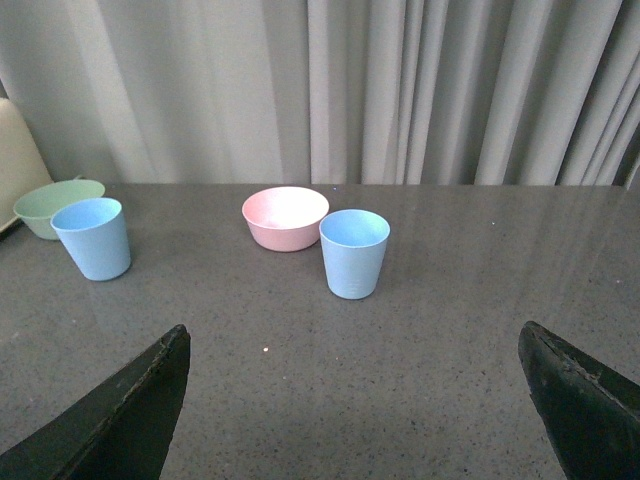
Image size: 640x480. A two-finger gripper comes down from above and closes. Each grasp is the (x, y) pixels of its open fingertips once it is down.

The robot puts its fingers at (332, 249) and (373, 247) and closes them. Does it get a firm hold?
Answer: No

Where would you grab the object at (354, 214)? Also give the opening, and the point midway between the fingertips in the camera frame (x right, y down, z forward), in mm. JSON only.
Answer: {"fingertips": [[313, 246], [392, 251]], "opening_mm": 90, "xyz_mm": [37, 5, 456]}

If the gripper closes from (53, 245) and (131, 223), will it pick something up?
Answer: Yes

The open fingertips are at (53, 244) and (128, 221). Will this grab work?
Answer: Yes

